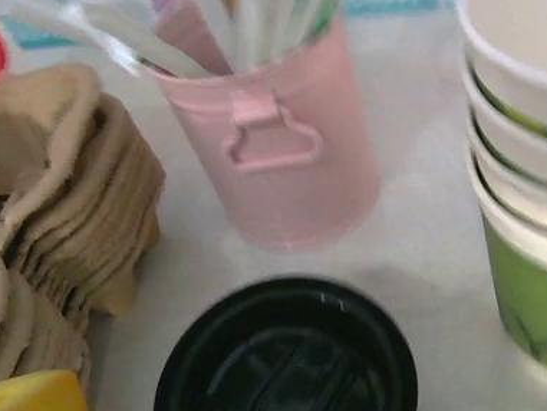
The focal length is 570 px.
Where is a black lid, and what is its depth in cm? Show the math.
Pixel: (286, 398)
Edges: (155, 403), (417, 403)
Apparent span = 417 - 155 = 262 px
True span: about 9.0 cm
Depth = focal length * true span / apparent span = 570 * 9.0 / 262 = 19.6 cm
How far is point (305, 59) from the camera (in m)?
0.233
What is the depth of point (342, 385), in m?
0.212
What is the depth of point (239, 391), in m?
0.212
